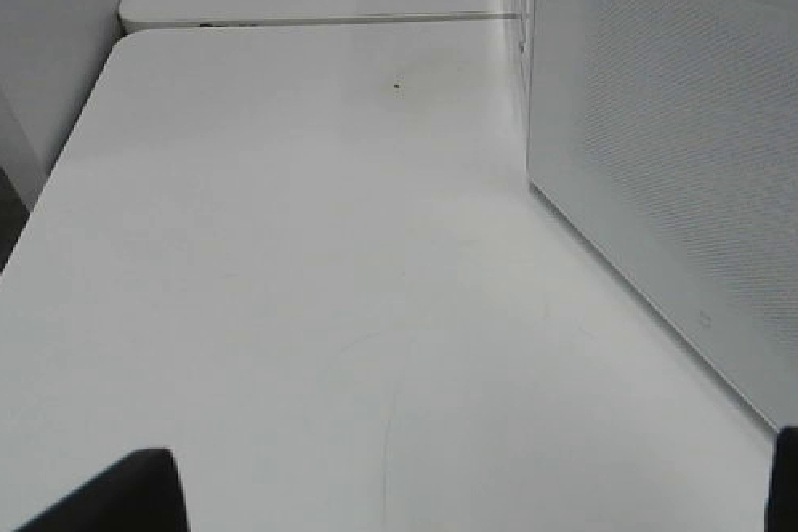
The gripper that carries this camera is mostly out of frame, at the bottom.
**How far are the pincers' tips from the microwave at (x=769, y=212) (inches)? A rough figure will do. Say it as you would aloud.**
eleven inches

